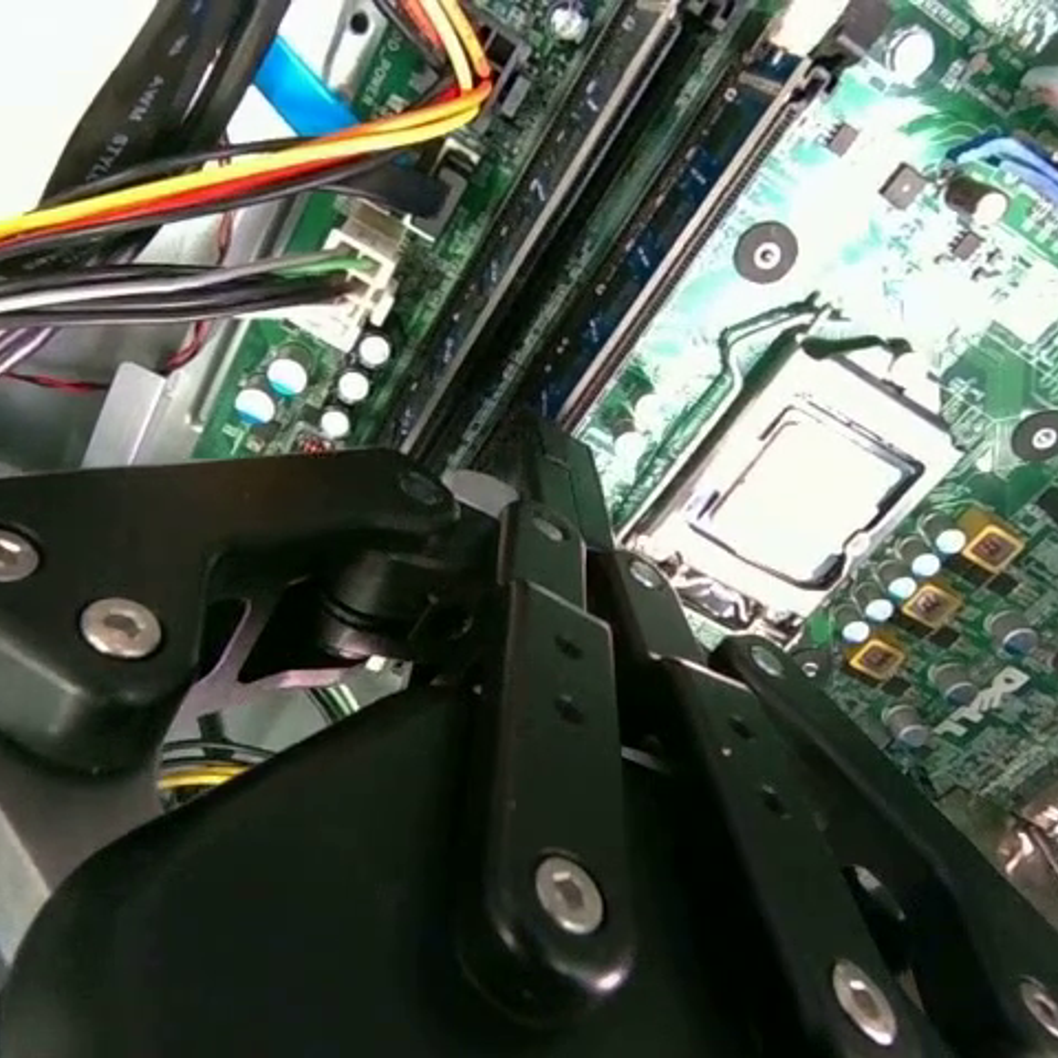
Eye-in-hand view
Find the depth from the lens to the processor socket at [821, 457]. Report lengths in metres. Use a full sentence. The distance from the camera to the processor socket at [821, 457] is 0.181 m.
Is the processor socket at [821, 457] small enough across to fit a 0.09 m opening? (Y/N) Y
